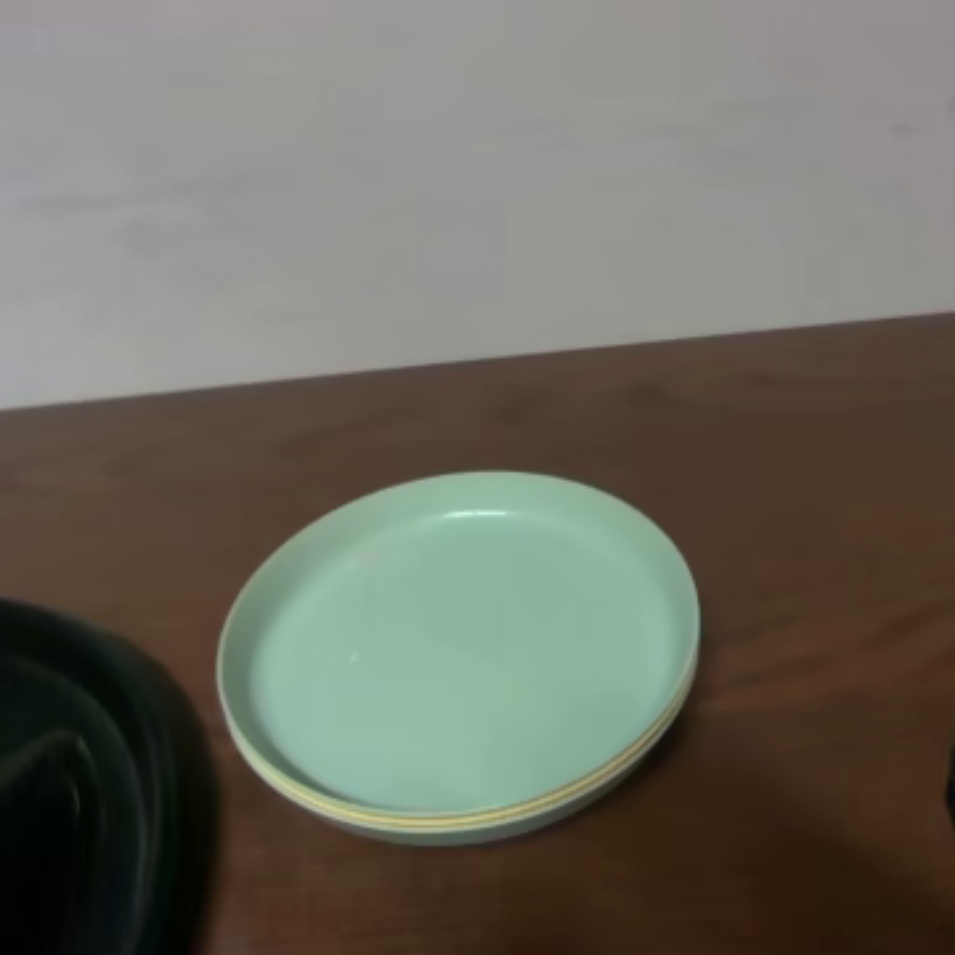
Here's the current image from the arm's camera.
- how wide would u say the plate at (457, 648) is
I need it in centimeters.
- 17.7 cm
